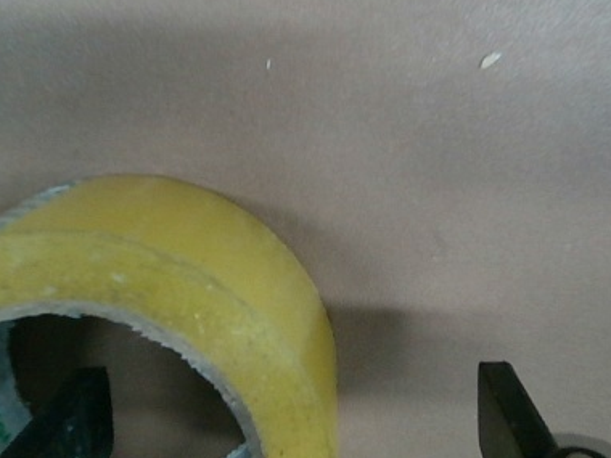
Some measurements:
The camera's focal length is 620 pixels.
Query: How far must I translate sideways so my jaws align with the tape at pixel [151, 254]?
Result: Roughly 2.5 cm left.
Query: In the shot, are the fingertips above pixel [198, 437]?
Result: Yes.
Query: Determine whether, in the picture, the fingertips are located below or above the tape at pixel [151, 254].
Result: The fingertips appear below the tape at pixel [151, 254] in the picture.
